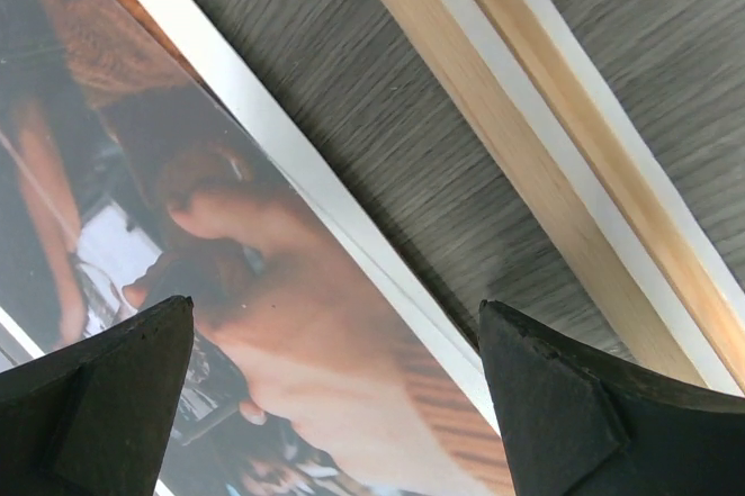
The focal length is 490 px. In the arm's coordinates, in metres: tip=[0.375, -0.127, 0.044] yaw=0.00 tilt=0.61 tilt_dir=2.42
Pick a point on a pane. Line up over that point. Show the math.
Pane: pixel (102, 198)
Where the gripper would land: (367, 272)
Gap right in the image ≈ -0.130 m
Gap up in the image ≈ 0.004 m
Image right, in the arm's axes = (cos(yaw), sin(yaw)) = (cos(0.00), sin(0.00)) = (1.000, 0.000)
Image up, in the arm's axes = (-sin(yaw), cos(yaw)) = (0.000, 1.000)
Move = gap right * image right + gap up * image up = -0.130 * (1.000, 0.000) + 0.004 * (0.000, 1.000) = (-0.130, 0.004) m
Goal = tip + move = (0.375, -0.127) + (-0.130, 0.004) = (0.245, -0.123) m
Distance to move = sqrt((-0.130)^2 + 0.004^2) = 0.130 m
Lined up before the move (within 0.02 m)? 0.130 >= 0.02, so no
